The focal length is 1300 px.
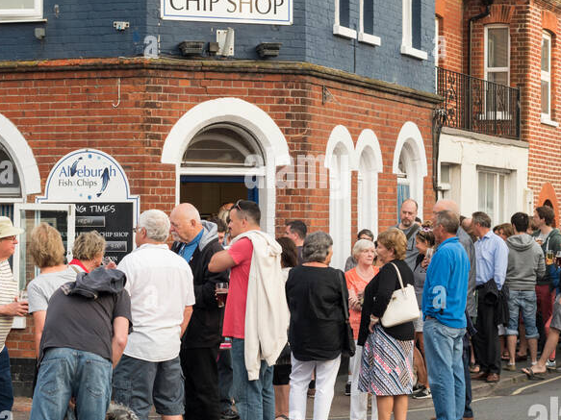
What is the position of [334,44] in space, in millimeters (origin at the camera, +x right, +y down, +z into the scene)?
(678, -2079, 16396)

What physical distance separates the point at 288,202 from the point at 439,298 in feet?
13.8

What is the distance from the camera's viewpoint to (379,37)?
58.1ft

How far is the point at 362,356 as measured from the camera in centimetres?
1178

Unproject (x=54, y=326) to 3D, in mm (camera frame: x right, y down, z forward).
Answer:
(-1351, 696, 7814)

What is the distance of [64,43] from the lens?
49.5 ft

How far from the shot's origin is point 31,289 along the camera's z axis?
30.2ft

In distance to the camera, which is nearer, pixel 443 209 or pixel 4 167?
pixel 443 209

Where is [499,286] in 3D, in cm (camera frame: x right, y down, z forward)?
(263, 92, 1560)

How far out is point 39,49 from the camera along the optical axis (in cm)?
1521

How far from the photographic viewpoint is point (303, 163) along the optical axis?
15494mm

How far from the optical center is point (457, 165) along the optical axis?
76.1ft

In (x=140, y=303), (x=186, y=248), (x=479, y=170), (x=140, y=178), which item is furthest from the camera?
(x=479, y=170)

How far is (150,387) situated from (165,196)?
5.33m

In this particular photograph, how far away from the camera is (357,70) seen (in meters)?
17.1

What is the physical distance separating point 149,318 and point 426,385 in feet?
21.7

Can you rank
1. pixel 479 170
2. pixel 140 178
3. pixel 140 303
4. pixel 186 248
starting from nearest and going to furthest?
pixel 140 303 < pixel 186 248 < pixel 140 178 < pixel 479 170

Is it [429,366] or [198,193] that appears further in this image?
[198,193]

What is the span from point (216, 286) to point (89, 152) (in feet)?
13.9

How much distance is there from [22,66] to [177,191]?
2.33 meters

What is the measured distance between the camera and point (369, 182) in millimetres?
17614

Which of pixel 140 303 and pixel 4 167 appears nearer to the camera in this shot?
pixel 140 303

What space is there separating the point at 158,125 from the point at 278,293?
190 inches
